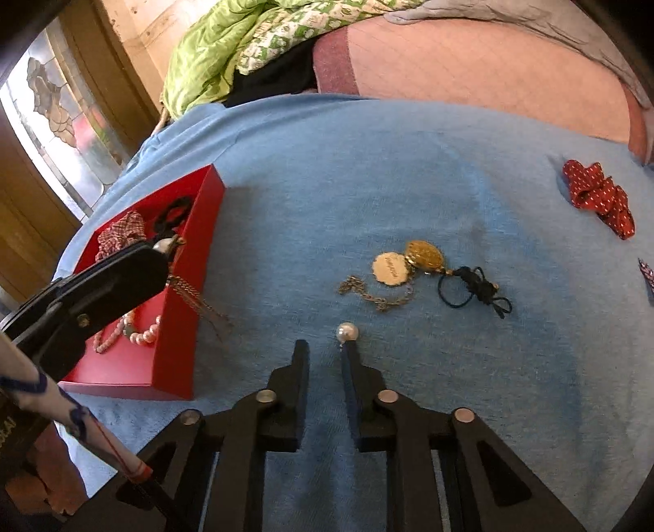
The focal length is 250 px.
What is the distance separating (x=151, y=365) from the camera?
0.15m

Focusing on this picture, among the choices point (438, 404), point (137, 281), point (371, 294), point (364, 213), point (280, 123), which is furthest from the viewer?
point (280, 123)

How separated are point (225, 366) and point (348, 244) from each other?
0.370 ft

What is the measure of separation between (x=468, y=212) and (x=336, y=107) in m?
0.33

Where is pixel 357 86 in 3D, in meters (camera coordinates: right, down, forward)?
(0.068, -0.380, 0.374)

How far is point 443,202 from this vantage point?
6.73 inches

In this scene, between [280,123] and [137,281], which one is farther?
[280,123]

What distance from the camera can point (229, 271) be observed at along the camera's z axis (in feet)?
0.61

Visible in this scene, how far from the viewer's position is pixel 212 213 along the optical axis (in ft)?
0.73

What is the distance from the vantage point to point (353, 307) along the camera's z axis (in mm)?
143

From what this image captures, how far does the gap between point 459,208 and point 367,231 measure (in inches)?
2.97

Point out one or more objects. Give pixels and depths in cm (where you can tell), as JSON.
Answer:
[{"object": "red dotted bow", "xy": [597, 197]}, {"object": "dark cord tie", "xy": [474, 291]}, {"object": "loose white pearl", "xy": [346, 332], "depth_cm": 12.9}, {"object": "red tray", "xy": [204, 229], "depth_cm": 20.4}, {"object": "thin chain", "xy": [196, 299]}]

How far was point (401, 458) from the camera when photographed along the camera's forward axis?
0.171 ft

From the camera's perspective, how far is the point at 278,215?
20.8 cm

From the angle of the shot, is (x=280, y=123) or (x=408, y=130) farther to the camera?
(x=280, y=123)

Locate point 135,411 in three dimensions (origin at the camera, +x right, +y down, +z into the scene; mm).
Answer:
(-139, 95, 130)

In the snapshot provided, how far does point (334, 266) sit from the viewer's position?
16.3 cm

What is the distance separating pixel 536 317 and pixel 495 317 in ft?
0.10
